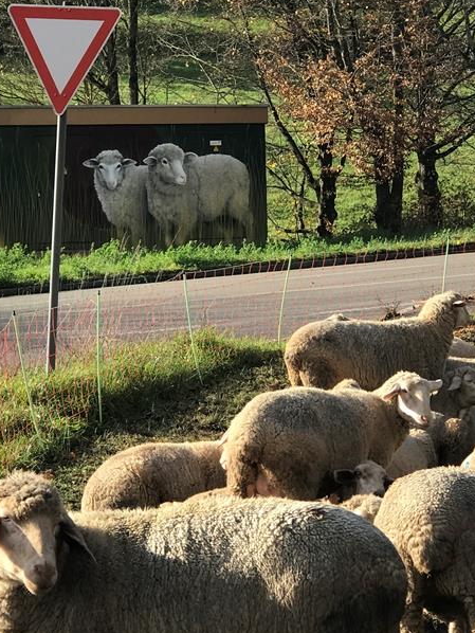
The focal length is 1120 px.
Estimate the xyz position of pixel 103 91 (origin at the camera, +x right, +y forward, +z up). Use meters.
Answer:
(-3.71, 30.88, 6.21)

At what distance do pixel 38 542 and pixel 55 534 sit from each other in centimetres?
15

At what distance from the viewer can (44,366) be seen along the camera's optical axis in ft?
32.9

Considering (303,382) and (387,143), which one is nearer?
(303,382)

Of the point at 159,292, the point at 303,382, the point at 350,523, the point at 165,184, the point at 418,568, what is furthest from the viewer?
the point at 165,184

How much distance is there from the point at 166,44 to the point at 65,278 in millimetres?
13210

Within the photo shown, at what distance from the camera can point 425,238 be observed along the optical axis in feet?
72.2

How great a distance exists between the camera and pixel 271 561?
4.69m

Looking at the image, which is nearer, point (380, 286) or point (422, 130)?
point (380, 286)

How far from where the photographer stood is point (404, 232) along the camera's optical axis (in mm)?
24120

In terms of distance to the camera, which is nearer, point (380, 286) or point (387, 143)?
point (380, 286)

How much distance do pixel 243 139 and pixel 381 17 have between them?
15.2 feet

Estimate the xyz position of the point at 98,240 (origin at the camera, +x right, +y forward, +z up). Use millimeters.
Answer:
(-2631, 21207, 1436)

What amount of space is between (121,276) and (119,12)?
899 cm

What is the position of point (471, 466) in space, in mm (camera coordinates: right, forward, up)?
(1540, 7385, -986)

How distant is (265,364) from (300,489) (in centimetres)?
415

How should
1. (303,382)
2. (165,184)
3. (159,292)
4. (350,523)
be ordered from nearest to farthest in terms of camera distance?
(350,523) → (303,382) → (159,292) → (165,184)

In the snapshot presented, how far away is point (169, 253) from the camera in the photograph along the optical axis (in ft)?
64.7

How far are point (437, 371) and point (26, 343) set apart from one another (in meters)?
4.03

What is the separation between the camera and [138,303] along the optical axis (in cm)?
1393

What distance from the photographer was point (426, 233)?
2331 centimetres

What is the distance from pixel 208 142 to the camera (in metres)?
21.9

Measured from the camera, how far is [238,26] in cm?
2649
